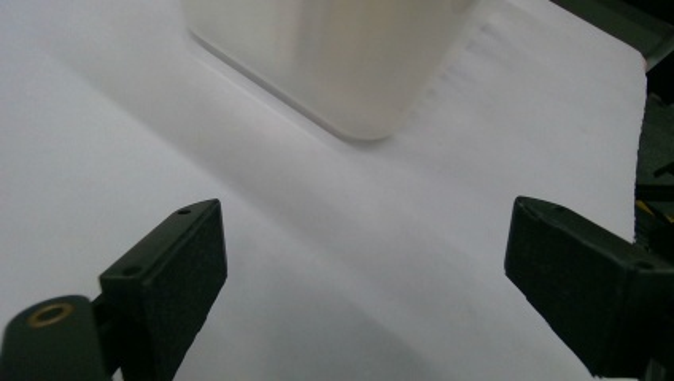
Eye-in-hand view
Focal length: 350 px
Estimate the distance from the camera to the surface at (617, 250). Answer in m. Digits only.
0.066

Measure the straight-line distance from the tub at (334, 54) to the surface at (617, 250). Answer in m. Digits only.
0.109

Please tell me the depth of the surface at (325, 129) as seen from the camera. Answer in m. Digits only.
0.177

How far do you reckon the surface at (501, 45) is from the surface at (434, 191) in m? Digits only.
0.176

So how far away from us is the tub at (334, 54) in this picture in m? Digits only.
0.134

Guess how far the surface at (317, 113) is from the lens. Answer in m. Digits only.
0.167

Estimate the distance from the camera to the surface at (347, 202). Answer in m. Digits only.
0.157

